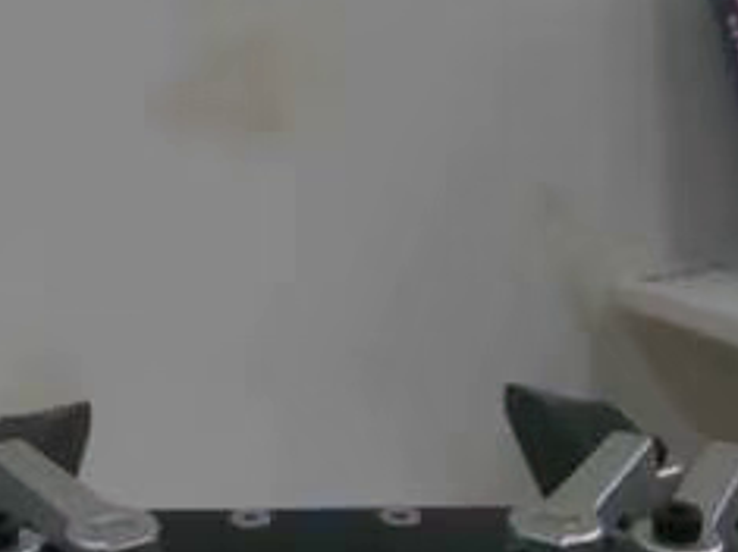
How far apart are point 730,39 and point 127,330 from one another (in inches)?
18.25

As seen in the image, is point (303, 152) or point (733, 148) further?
point (733, 148)

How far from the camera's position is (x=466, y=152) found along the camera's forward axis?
733mm

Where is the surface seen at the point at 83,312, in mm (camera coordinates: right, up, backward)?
(-183, -23, -649)

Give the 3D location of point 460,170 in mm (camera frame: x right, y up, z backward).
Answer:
(61, 75, -732)

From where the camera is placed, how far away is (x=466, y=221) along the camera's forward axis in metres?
0.739

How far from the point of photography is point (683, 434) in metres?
0.825

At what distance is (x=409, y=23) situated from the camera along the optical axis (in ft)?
2.315

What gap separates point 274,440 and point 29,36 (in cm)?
31.0

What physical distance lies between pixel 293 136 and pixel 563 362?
263 millimetres

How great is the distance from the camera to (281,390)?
70.4 cm

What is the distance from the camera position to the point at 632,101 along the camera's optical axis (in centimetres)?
77.7

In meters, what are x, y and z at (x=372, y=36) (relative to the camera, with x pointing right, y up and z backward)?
(0.001, 0.163, -0.696)

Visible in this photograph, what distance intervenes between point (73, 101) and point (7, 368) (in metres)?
0.172

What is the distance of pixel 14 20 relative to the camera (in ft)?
1.995

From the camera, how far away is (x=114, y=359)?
66.0 cm

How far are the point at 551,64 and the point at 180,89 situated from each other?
10.65 inches

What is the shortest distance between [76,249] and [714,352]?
1.590ft

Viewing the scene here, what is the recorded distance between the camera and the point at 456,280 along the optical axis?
742 millimetres
